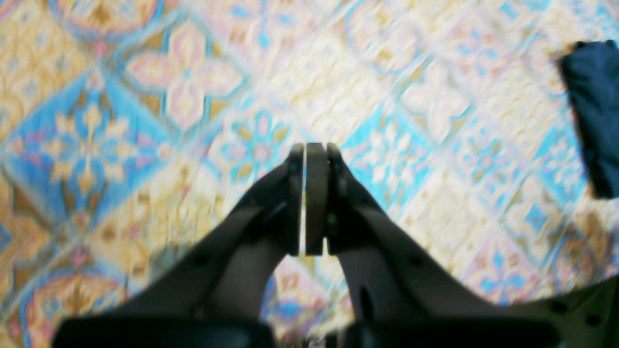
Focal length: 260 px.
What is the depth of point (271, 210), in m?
0.083
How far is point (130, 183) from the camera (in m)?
0.192
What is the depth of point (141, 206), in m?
0.192
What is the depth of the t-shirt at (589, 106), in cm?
35.6
